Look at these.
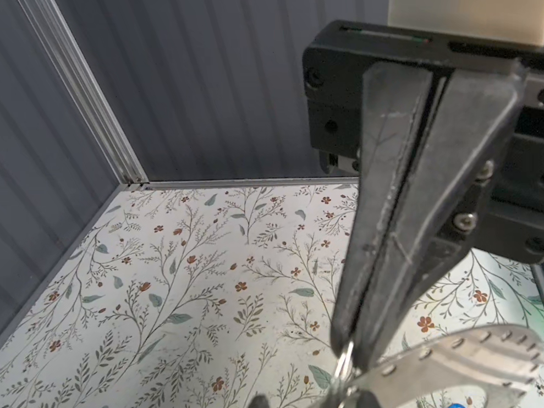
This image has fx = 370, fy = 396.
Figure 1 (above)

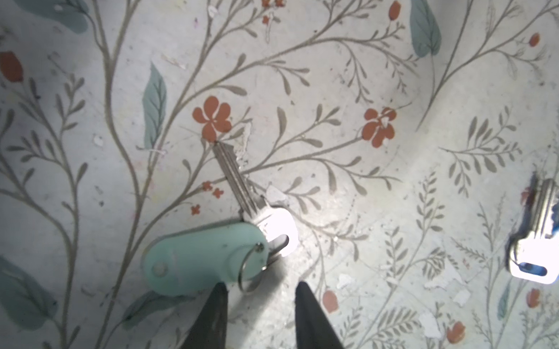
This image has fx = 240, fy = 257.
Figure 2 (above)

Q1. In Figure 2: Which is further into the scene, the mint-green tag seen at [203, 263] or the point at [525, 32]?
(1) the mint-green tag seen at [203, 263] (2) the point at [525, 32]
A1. 2

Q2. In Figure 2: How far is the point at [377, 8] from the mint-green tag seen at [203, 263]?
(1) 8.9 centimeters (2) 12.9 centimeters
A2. 2

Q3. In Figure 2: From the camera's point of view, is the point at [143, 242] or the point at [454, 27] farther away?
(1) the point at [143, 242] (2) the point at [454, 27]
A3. 2

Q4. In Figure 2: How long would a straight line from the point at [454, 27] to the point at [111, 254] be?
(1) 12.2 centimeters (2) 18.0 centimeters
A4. 2

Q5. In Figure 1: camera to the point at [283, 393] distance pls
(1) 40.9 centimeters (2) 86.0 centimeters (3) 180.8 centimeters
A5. 1

